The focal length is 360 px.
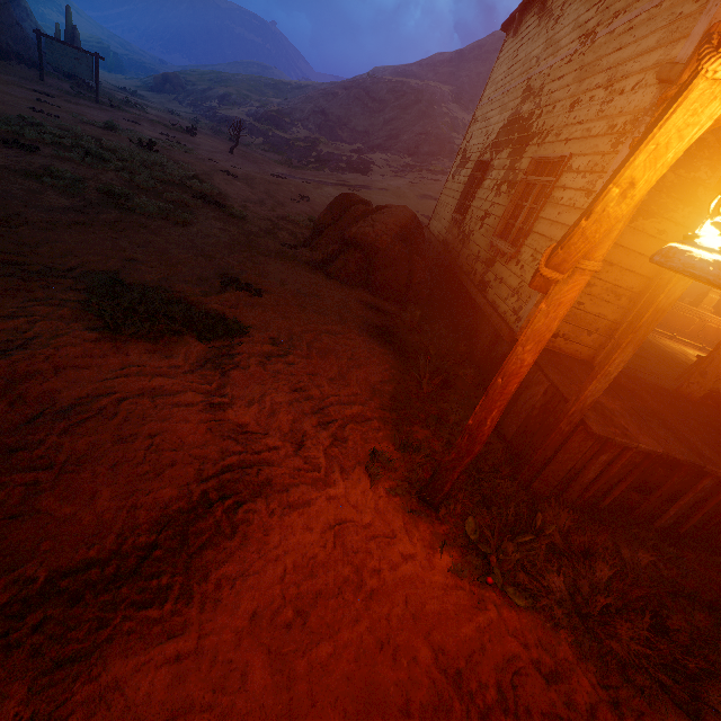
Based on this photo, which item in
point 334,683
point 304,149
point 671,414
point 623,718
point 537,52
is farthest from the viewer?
point 304,149

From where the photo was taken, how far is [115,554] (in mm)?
2064

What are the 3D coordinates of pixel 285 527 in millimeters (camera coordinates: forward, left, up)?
(2562, 533, -1189)

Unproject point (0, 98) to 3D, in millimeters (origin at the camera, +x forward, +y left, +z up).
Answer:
(11453, 11435, 8321)

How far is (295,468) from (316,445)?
0.34 meters

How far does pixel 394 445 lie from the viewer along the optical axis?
3734 mm

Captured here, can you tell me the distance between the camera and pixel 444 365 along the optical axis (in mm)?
5195

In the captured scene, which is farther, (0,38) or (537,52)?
(0,38)

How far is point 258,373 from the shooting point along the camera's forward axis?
4.00 meters

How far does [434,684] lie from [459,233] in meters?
9.13

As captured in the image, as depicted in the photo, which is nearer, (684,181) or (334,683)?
(334,683)

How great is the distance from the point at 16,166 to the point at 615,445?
430 inches

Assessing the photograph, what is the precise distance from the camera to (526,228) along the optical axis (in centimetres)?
581

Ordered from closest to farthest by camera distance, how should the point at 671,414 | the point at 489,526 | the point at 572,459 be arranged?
the point at 489,526 → the point at 572,459 → the point at 671,414

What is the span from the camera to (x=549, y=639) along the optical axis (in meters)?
2.52

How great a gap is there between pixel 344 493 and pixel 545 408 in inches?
94.5

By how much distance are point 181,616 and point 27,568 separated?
2.71 ft

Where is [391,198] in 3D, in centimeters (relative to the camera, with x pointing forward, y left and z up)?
(2005, -172, 899)

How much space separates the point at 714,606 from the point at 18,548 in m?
5.41

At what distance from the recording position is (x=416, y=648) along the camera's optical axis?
2.18 meters

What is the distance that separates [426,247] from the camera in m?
8.54

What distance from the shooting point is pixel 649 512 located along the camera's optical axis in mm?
3822

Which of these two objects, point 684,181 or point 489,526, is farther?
point 684,181
